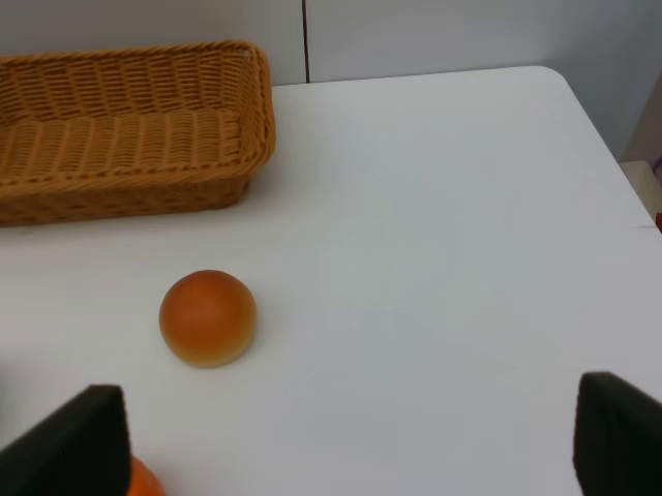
Q1. What is the distance between the camera and point [300, 448]?
A) 57.6 centimetres
B) 18.4 centimetres
C) 39.4 centimetres
D) 26.9 centimetres
A1. C

Q2. Assess if point [410, 291] is at a larger distance from the camera than point [495, 76].
A) No
B) Yes
A2. A

Q3. In terms of depth, which comes first from the camera: point [228, 398] or point [232, 219]?
A) point [232, 219]
B) point [228, 398]
A3. B

Q4. Say how far point [410, 291] is from point [459, 55].
A) 8.8 centimetres
B) 16.8 centimetres
C) 32.0 centimetres
A4. C

